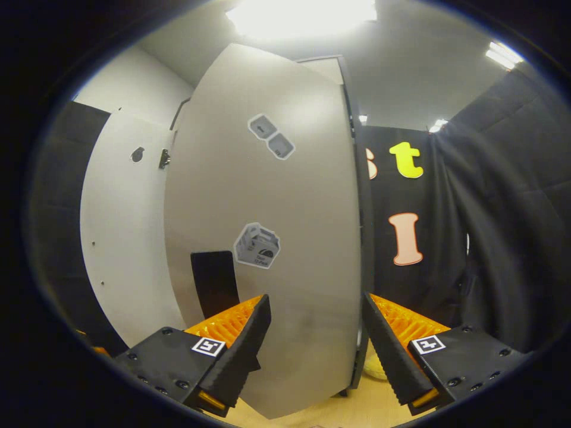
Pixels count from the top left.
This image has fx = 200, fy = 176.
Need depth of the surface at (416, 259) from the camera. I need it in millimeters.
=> About 797 mm.
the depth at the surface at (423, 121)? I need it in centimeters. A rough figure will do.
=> About 95 cm.
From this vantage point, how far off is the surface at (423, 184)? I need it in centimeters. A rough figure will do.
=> About 87 cm.
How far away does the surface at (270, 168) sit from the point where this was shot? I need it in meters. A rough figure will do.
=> About 0.25 m.
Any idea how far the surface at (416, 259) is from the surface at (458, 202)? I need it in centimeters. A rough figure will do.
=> About 44 cm.
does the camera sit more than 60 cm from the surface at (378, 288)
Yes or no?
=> Yes.
